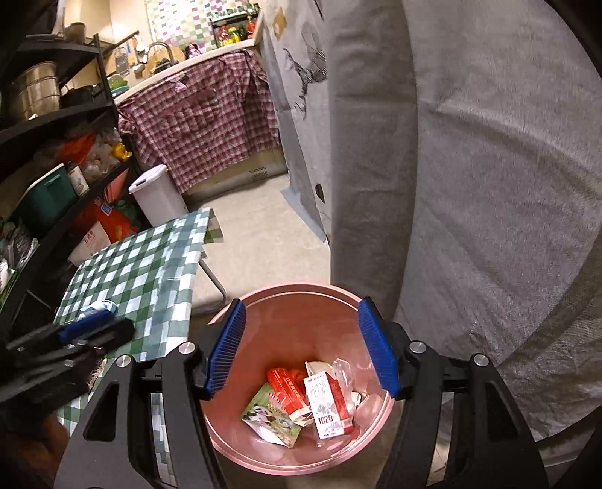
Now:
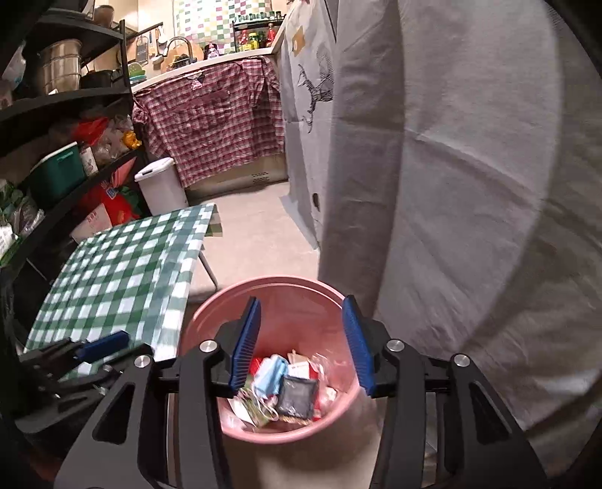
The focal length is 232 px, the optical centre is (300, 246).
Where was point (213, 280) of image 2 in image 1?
[219, 288]
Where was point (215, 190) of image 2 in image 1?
[213, 191]
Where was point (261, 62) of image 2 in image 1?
[244, 55]
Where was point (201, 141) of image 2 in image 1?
[193, 143]
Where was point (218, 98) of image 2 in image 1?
[204, 97]
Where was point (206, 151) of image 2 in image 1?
[199, 152]
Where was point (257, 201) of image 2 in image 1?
[258, 198]
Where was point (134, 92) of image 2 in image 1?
[117, 104]
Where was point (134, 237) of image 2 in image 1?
[130, 254]
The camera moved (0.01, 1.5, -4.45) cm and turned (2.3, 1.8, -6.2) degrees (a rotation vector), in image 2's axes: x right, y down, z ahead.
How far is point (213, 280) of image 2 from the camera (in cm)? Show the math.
Same point in image 1: (219, 288)
Lens distortion: small
Without the rotation = (219, 288) rotated by (-2.3, -1.8, 6.2) degrees = (205, 289)
Shift in y = 289 − 280 = 9 px, too small to triangulate
Depth by eye ≈ 63.8 cm
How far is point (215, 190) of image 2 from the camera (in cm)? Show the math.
Same point in image 1: (213, 191)
Lens distortion: too large to triangulate
Depth by eye ≈ 131.8 cm
